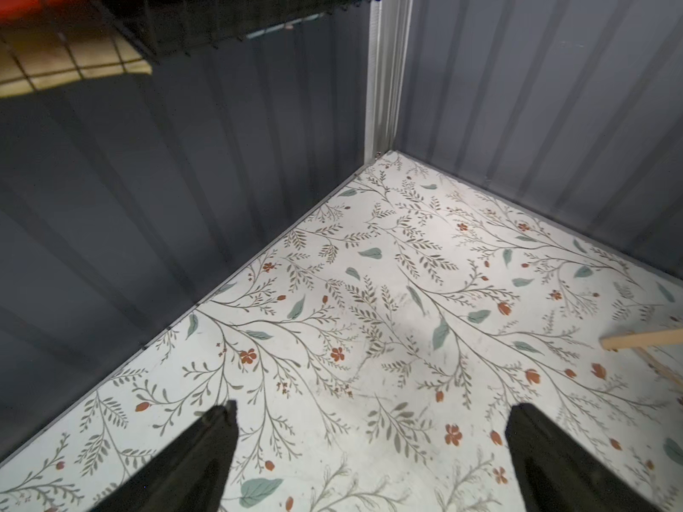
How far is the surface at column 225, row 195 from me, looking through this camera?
About 14 inches.
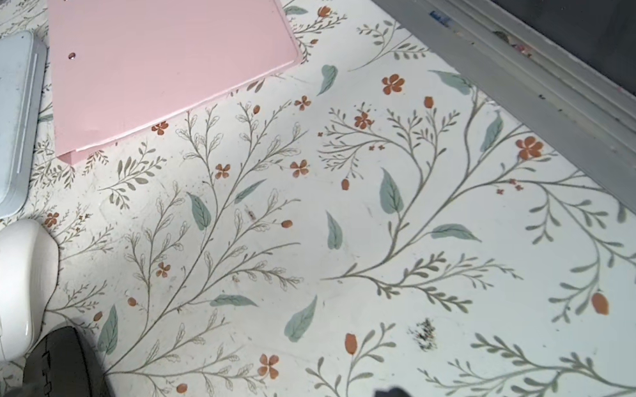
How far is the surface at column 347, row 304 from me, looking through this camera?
About 12 inches.
